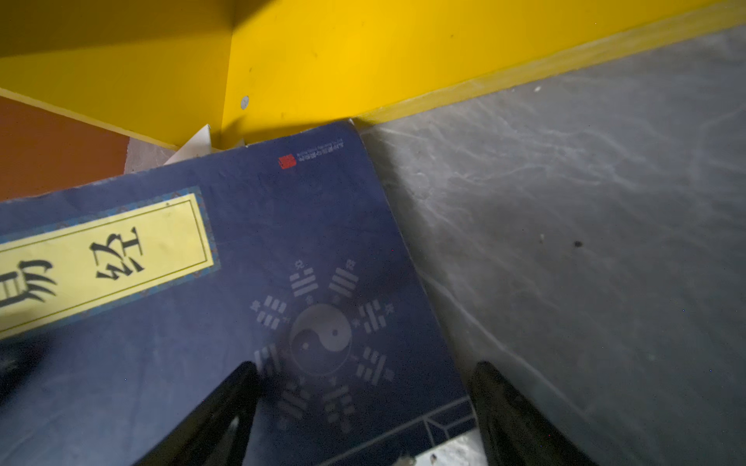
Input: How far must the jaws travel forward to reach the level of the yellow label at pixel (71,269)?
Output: 19 mm
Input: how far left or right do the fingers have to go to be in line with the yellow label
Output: left by 107 mm
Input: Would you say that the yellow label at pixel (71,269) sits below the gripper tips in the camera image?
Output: no
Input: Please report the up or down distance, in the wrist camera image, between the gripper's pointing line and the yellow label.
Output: up by 30 mm
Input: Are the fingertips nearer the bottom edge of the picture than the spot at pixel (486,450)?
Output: no
